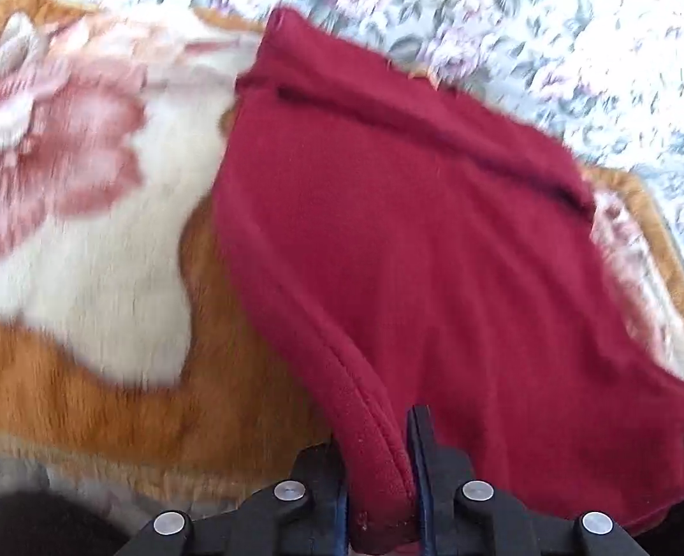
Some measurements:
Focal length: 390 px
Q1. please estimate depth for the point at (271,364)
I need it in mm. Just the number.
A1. 180

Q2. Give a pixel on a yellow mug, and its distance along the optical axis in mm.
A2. Not in the image.

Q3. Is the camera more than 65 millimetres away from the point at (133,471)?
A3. Yes.

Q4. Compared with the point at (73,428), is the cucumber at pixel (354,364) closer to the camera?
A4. Can't see any cucumber.

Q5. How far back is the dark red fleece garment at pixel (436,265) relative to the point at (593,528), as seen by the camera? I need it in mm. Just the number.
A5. 183

